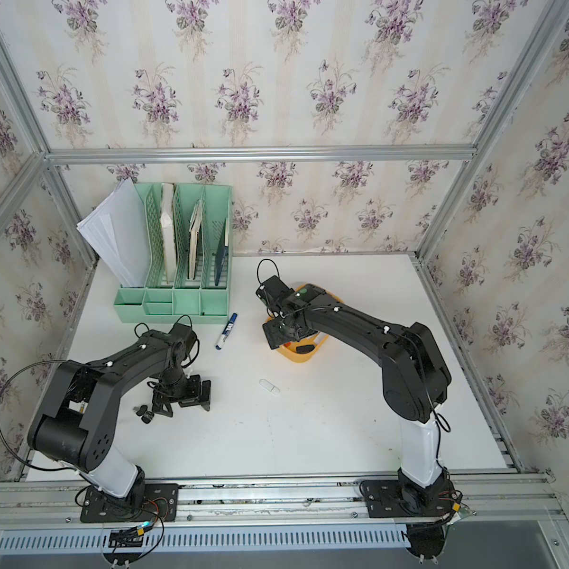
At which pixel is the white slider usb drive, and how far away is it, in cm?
(243, 424), 85.9 cm
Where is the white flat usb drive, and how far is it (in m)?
(307, 387), 0.923 m
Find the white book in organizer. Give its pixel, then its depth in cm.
(168, 216), 94.5 cm
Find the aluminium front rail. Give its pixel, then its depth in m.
(517, 497), 0.769 m
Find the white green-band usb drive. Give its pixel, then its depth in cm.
(273, 376), 93.0 cm
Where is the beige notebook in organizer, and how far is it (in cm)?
(196, 218), 103.0 cm
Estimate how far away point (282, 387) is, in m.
0.915
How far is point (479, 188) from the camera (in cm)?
99.7
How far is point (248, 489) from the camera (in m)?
0.773
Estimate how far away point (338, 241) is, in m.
1.252
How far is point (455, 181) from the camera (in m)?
1.049
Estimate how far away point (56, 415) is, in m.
0.461
